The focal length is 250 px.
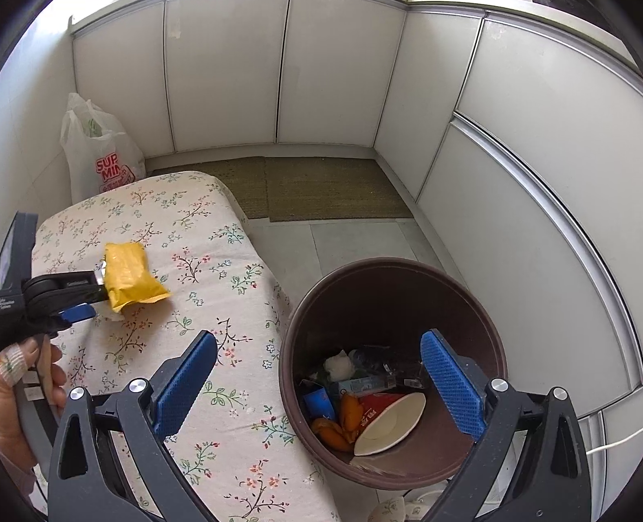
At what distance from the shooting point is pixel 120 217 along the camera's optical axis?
32.5 centimetres

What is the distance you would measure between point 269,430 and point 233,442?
0.122ft

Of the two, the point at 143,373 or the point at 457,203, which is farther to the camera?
the point at 457,203

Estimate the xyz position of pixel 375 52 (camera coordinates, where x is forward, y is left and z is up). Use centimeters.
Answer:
(64.2, -19.1, 73.6)

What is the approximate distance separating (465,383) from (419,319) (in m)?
0.292

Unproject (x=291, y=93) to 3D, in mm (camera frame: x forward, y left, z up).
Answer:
(733, 105, 587)

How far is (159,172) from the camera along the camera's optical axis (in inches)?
31.82

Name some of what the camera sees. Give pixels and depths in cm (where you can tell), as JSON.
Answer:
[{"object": "woven mat", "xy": [320, 188], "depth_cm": 86.2}, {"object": "white plastic bag", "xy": [102, 160]}, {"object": "wrapper", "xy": [127, 278], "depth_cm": 22.7}, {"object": "brown trash bin", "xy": [401, 282], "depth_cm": 31.1}]

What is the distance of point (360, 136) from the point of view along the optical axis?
3.052 ft

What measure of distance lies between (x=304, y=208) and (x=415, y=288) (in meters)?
0.543

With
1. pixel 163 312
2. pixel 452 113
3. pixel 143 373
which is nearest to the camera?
pixel 143 373

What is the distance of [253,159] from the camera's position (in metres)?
0.934

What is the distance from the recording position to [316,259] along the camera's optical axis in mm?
665

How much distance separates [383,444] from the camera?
0.303 metres

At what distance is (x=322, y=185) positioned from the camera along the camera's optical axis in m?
0.879

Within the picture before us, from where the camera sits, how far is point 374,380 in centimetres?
41.4

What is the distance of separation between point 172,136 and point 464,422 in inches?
41.00

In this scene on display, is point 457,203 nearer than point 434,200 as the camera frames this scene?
Yes
